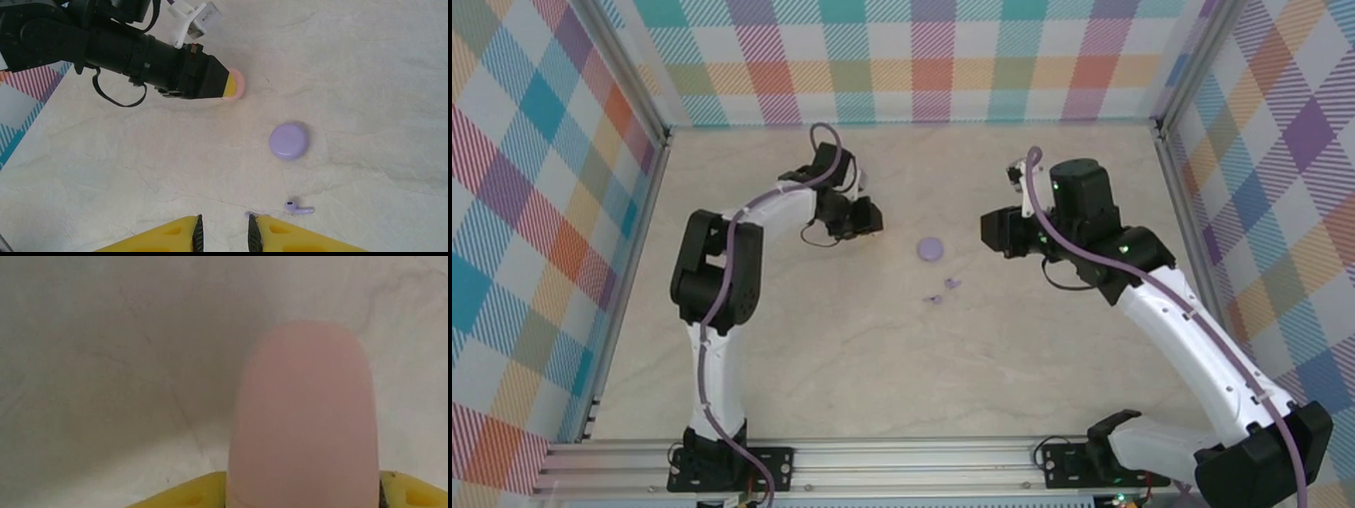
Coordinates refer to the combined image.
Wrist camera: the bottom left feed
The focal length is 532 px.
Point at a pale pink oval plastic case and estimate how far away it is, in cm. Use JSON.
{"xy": [301, 412], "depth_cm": 6.4}
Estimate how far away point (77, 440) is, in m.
0.10
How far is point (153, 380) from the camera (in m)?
0.10
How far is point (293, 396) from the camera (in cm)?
6.6
